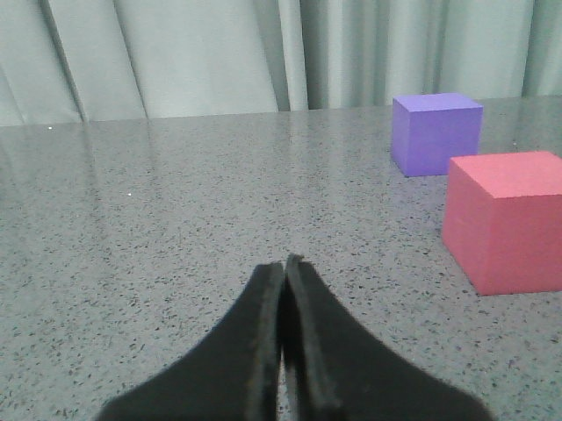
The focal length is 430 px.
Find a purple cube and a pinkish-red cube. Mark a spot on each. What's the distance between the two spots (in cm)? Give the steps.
Purple cube: pixel (435, 127), depth ~ 36.4 cm
Pinkish-red cube: pixel (502, 224), depth ~ 21.6 cm
Difference across the image ~ 7.3 cm
Depth difference = 36.4 - 21.6 = 14.8 cm
Total distance = sqrt(difference across the image**2 + depth difference**2) = sqrt(7.3**2 + 14.8**2) = 16.5 cm
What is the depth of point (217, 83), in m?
0.622
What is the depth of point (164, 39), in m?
0.601
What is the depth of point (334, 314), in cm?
8.8
